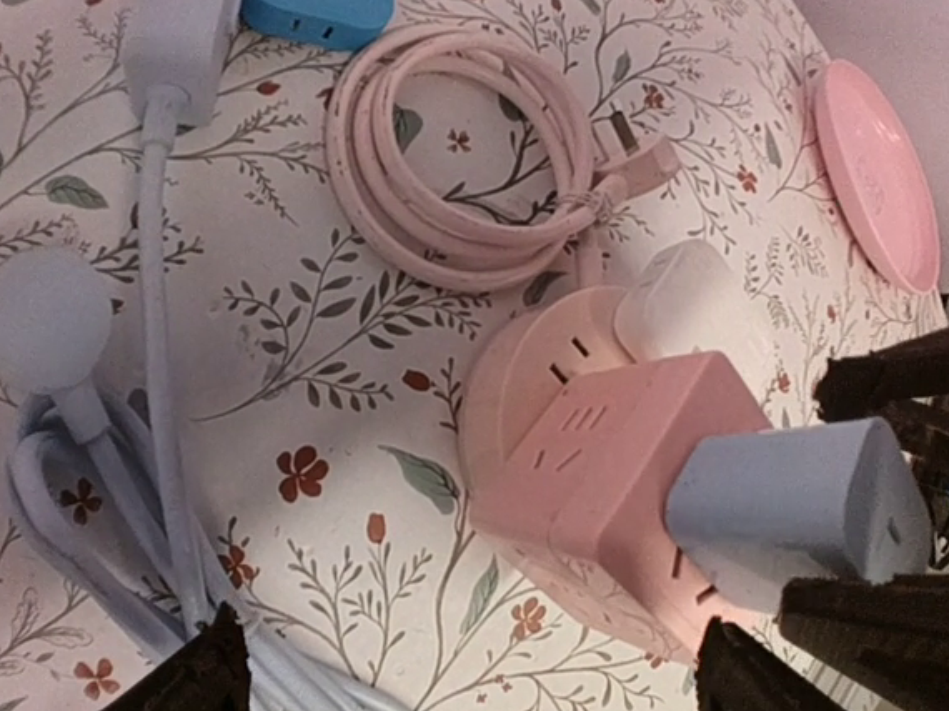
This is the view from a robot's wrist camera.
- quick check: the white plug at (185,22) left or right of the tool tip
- left
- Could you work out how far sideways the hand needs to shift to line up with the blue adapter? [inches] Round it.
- left: 2 inches
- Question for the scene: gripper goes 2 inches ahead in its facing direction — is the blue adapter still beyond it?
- yes
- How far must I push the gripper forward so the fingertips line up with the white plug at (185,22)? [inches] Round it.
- 3 inches
